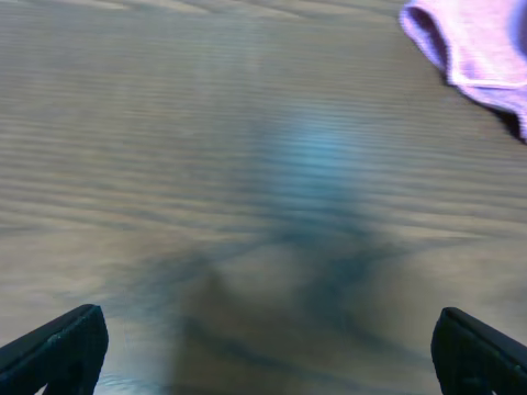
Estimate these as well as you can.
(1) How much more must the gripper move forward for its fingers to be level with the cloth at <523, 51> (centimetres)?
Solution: 21.1 centimetres
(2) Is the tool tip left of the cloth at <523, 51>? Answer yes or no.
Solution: Yes
